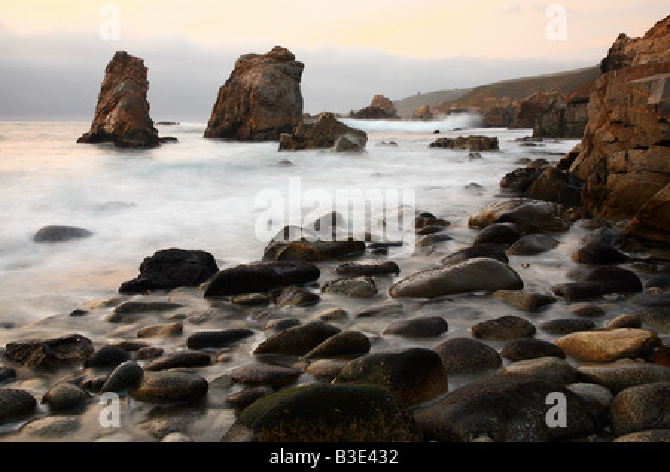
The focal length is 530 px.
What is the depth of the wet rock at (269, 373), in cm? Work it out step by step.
Edge pixels: (230, 371), (299, 376)
True size ≈ 33.2 cm
Apparent size = √((299 − 230)² + (376 − 371)²) = 69 px
Depth = focal length × true size ÷ apparent size = 530 × 33.2 ÷ 69 = 255.0 cm
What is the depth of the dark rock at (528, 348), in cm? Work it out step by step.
Edge pixels: (499, 353), (562, 350)
True size ≈ 32.0 cm
Apparent size = √((562 − 499)² + (353 − 350)²) = 63 px
Depth = focal length × true size ÷ apparent size = 530 × 32.0 ÷ 63 = 269.2 cm
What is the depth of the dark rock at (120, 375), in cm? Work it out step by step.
Edge pixels: (100, 391), (143, 369)
True size ≈ 22.9 cm
Apparent size = √((143 − 100)² + (391 − 369)²) = 48 px
Depth = focal length × true size ÷ apparent size = 530 × 22.9 ÷ 48 = 252.9 cm
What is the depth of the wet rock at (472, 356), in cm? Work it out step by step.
Edge pixels: (440, 358), (499, 353)
True size ≈ 28.8 cm
Apparent size = √((499 − 440)² + (358 − 353)²) = 59 px
Depth = focal length × true size ÷ apparent size = 530 × 28.8 ÷ 59 = 258.7 cm
